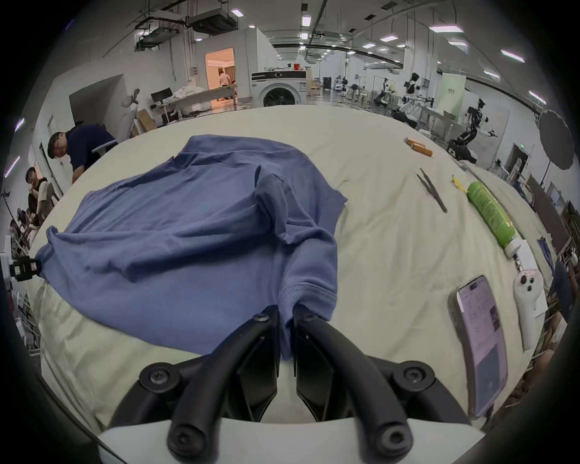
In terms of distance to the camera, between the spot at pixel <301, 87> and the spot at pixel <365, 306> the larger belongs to the spot at pixel <301, 87>.
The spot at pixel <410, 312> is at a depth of 116 millimetres.
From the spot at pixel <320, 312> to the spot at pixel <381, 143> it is 446 millimetres.
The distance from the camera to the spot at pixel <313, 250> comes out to 118 millimetres.
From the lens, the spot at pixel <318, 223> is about 169 millimetres away.
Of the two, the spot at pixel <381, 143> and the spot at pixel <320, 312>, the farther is the spot at pixel <381, 143>.
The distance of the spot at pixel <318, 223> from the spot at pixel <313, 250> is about 57 millimetres.
